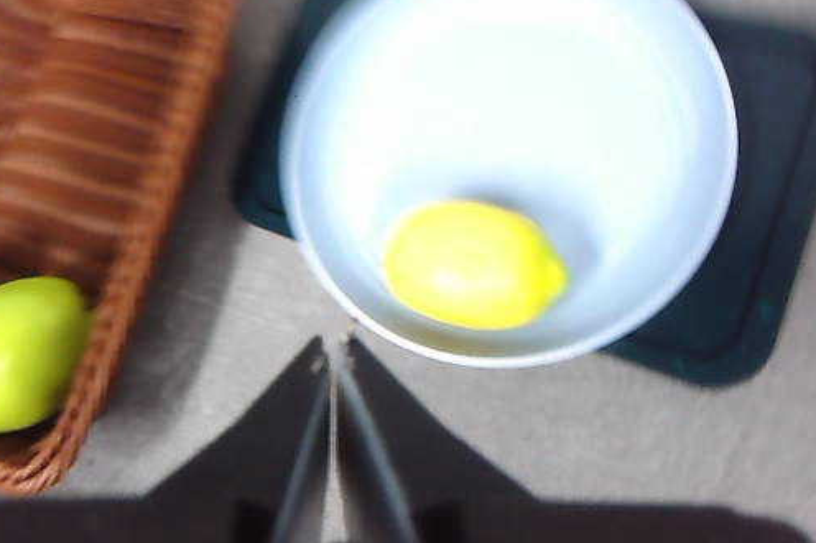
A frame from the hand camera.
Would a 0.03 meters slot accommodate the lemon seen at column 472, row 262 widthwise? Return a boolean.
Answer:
False
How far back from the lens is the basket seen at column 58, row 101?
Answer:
45.6 centimeters or so.
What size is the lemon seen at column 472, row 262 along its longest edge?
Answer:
About 7.4 centimeters, I think.
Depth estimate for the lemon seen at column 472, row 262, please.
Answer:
The camera is 29.4 centimeters from the lemon seen at column 472, row 262.
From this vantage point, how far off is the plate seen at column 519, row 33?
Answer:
Somewhere near 35.9 centimeters.
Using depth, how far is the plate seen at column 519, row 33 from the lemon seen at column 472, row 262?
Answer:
About 12.9 centimeters.
